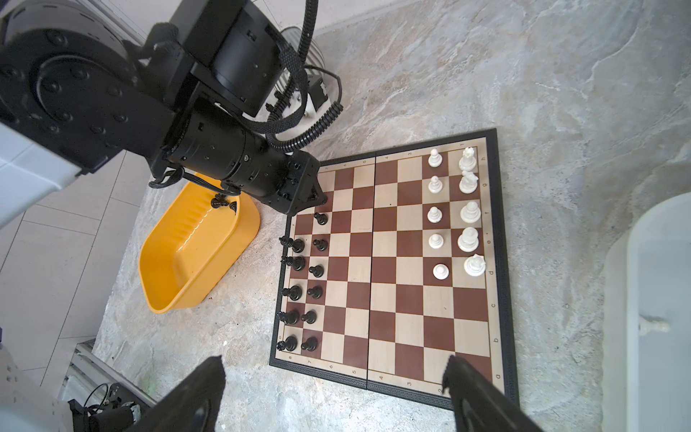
Tell me how wide the board at (x=397, y=318) is. Use cm. Format: JSON

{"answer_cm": 29.2}

Of the two, the yellow plastic tray at (x=200, y=237) and the board at (x=397, y=318), which is closest to the camera? Format: JSON

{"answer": "board"}

Quick check: how far is the black pawn at (x=310, y=344) from the yellow plastic tray at (x=200, y=237)? Use cm. Format: JSON

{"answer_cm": 32.9}

